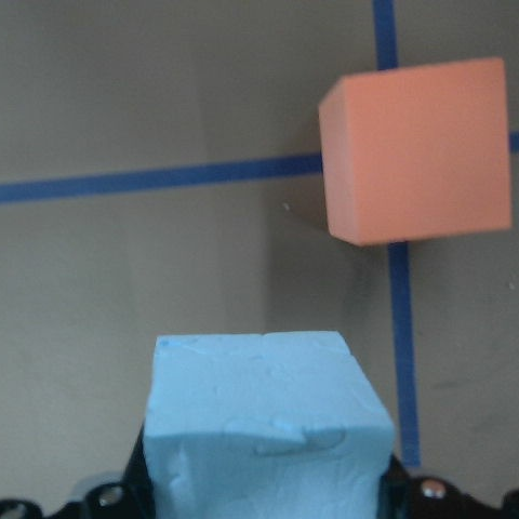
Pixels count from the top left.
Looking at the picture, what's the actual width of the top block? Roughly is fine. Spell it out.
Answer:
three inches
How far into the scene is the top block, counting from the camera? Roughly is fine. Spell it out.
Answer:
eight inches
